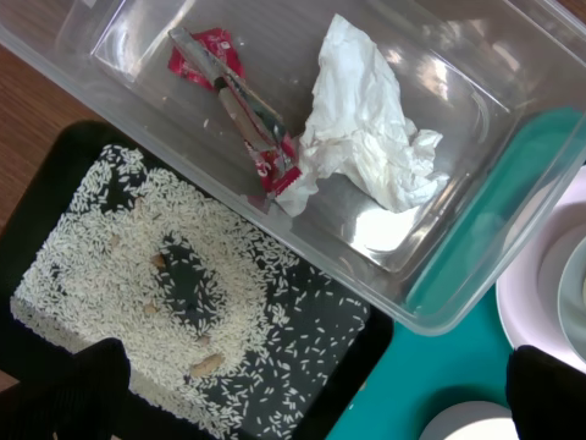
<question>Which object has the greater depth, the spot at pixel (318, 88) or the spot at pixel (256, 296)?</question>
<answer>The spot at pixel (256, 296)</answer>
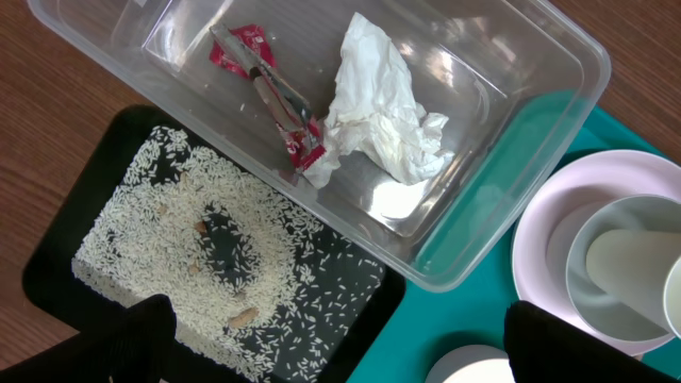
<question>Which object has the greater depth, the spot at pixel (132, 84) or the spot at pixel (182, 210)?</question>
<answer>The spot at pixel (182, 210)</answer>
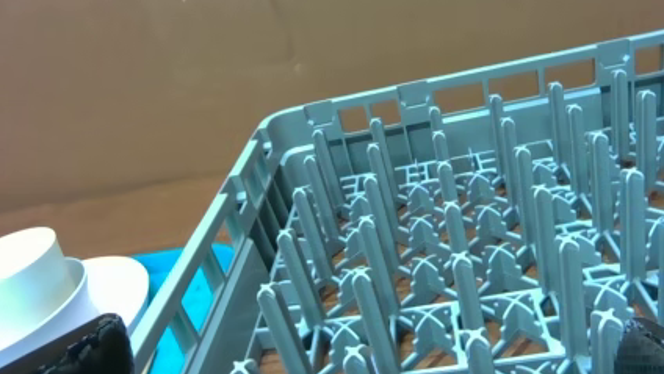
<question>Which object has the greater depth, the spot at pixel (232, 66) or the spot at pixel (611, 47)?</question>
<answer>The spot at pixel (232, 66)</answer>
